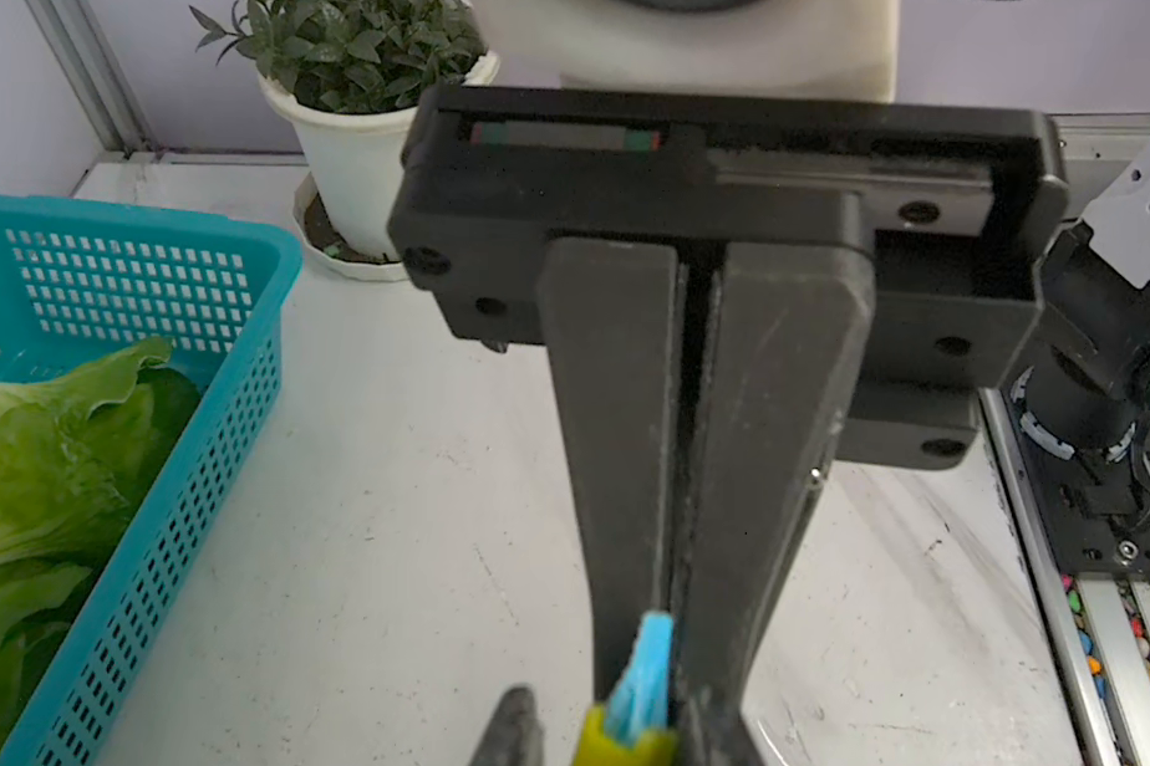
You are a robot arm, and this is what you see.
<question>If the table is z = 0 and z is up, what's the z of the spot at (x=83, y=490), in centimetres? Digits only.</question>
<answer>8.3</answer>
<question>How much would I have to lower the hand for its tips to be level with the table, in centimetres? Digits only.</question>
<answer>36.4</answer>
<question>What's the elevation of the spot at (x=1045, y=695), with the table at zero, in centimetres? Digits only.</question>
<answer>0.0</answer>
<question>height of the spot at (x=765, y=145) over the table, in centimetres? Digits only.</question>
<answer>38.1</answer>
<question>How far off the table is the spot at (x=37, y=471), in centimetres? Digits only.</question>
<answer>9.3</answer>
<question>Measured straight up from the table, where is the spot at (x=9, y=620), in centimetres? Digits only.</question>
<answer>9.3</answer>
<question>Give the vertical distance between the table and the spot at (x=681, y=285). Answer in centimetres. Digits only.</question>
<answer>37.6</answer>
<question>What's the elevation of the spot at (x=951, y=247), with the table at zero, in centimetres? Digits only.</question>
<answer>36.6</answer>
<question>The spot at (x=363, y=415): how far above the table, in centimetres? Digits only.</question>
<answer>0.0</answer>
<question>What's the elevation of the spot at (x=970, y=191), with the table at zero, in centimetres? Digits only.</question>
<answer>38.0</answer>
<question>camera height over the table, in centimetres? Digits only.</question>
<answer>46.7</answer>
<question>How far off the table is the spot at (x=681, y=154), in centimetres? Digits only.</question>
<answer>38.2</answer>
